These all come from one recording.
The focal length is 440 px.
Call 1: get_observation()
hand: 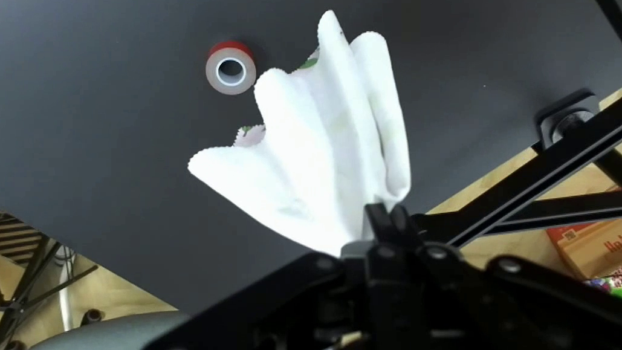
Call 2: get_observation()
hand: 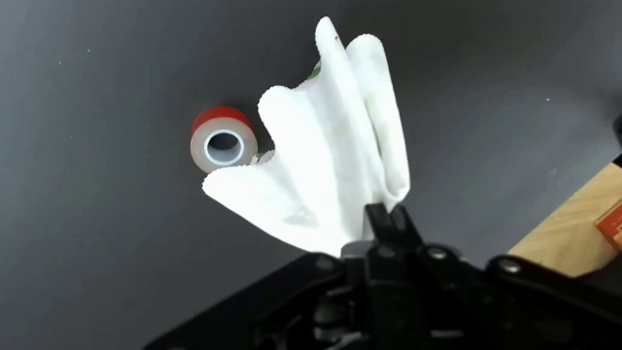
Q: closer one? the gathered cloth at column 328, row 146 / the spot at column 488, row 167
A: gathered cloth at column 328, row 146
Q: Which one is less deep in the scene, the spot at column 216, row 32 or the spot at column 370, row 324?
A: spot at column 370, row 324
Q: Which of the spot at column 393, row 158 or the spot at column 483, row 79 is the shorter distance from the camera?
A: spot at column 393, row 158
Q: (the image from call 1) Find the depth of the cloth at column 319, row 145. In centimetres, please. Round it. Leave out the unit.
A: 19
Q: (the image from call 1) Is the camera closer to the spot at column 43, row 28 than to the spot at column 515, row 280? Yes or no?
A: No
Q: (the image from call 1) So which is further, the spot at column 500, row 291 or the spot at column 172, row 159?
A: spot at column 172, row 159
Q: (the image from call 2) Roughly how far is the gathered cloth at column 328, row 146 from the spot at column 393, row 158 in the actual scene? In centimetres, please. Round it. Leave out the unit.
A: 3
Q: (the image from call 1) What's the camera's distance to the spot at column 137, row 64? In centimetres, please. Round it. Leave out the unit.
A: 48
